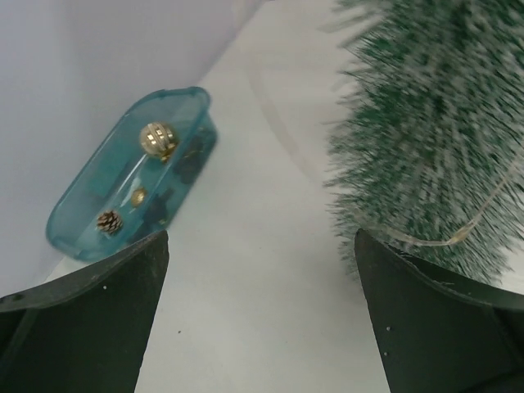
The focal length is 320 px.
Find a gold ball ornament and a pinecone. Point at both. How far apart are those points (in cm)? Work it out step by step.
Gold ball ornament: pixel (159, 139), depth ~ 61.8 cm
Pinecone: pixel (110, 220), depth ~ 58.9 cm
Difference in the image plane ~ 17.5 cm
Depth difference = 61.8 - 58.9 = 2.9 cm
Straight-line distance = sqrt(difference in the image plane**2 + depth difference**2) = sqrt(17.5**2 + 2.9**2) = 17.7 cm
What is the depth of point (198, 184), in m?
0.58
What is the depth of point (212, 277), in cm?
45.8
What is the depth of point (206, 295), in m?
0.45
